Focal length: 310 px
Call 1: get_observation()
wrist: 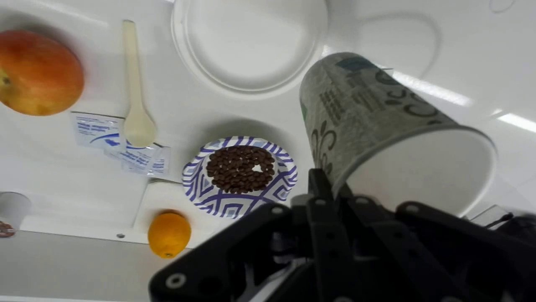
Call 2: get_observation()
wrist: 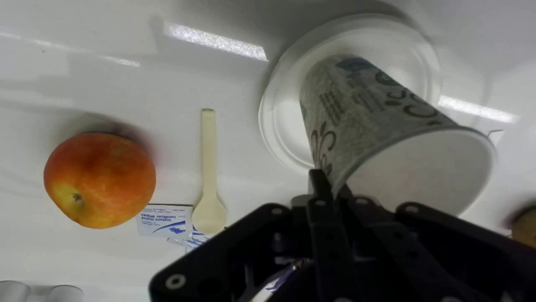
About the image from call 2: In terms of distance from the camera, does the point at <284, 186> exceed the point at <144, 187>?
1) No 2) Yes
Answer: 2)
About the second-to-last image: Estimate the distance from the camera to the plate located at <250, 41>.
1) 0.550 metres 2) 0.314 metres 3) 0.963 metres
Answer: 2)
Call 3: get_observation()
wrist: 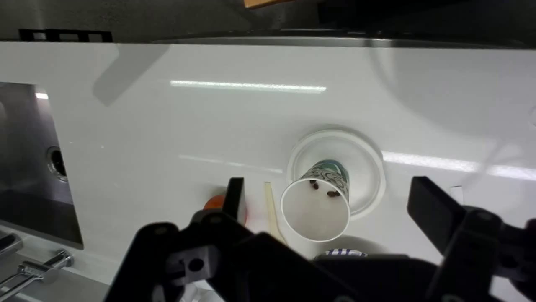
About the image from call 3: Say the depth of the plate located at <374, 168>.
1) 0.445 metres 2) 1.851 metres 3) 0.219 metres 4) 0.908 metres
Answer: 1)
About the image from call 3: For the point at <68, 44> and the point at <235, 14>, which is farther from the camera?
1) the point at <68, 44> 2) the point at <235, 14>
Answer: 2)
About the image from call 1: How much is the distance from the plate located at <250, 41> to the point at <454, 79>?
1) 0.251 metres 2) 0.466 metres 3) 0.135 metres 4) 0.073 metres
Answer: 1)
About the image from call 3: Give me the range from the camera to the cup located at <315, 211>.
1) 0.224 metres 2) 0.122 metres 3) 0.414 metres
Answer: 3)
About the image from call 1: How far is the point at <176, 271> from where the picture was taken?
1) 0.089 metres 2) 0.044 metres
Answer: 1)
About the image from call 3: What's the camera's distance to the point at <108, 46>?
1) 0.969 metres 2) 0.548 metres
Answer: 2)
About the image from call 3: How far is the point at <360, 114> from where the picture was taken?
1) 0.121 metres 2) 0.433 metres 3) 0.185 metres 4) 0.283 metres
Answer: 2)
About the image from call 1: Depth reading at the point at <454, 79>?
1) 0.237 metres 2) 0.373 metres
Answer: 2)
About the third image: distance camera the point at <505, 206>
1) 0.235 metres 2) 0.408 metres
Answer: 2)
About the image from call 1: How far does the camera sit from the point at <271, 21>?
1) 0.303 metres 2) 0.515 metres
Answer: 1)
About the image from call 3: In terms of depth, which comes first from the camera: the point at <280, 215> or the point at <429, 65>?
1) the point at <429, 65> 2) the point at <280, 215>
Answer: 1)
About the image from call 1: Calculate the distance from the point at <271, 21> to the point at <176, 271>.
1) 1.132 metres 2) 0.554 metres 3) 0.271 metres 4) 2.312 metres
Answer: 3)
